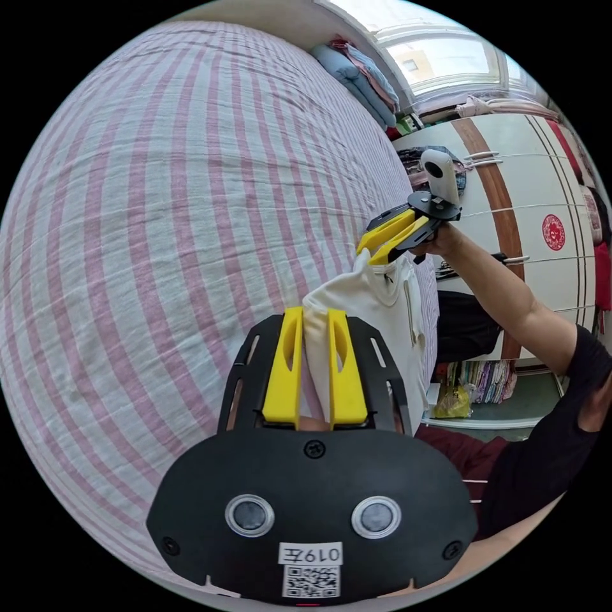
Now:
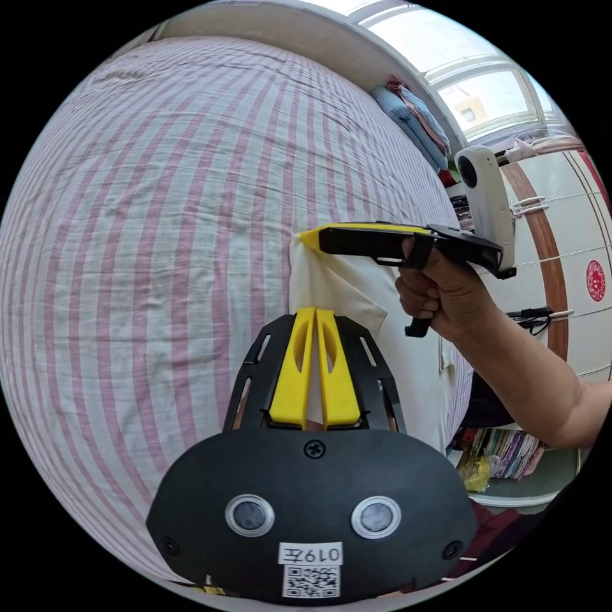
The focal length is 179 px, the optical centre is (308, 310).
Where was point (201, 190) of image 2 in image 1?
[162, 310]
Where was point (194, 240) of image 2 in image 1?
[196, 382]
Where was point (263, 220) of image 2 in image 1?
[251, 308]
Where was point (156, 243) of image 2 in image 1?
[160, 409]
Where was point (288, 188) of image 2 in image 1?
[261, 241]
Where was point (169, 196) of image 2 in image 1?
[127, 343]
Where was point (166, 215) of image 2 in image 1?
[144, 371]
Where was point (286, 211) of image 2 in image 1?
[270, 281]
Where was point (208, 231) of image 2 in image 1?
[203, 362]
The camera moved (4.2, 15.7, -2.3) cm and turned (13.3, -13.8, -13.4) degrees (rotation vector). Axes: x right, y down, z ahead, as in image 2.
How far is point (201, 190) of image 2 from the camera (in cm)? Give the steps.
Match in image 1: (162, 310)
Lens distortion: too large to triangulate
Depth: about 17.3 cm
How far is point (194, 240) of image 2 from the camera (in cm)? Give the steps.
Match in image 1: (196, 382)
Lens distortion: too large to triangulate
Depth: about 16.9 cm
